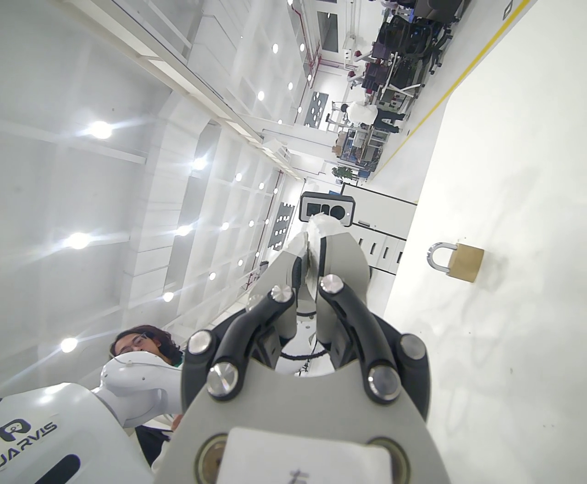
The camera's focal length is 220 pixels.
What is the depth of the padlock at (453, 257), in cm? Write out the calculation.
Real size ≈ 4.5 cm
Opposite edges: (449, 276), (458, 242)
Apparent size = √((458 − 449)² + (276 − 242)²) = 35 px
Distance = focal length × real size / apparent size = 220 × 4.5 / 35 = 28.3 cm
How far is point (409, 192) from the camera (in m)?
3.04
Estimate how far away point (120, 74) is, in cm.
242.4
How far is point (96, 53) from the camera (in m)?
2.14
